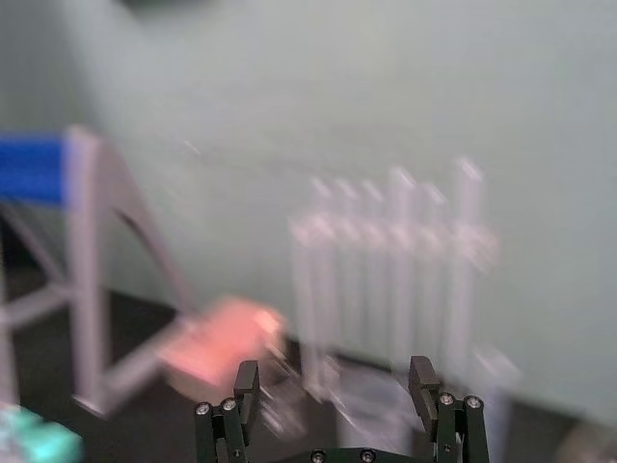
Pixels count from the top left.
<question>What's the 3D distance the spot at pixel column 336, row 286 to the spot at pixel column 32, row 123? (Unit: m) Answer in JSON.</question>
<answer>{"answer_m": 0.965}</answer>
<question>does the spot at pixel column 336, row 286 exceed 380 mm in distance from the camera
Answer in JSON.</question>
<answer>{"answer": true}</answer>
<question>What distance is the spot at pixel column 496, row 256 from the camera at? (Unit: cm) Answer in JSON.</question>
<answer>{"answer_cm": 57.0}</answer>
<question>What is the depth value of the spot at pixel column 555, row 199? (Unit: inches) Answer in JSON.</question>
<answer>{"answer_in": 20.0}</answer>
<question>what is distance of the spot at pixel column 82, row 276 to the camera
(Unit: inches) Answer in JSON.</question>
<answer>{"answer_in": 14.3}</answer>
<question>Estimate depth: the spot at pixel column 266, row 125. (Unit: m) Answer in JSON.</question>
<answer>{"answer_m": 0.689}</answer>
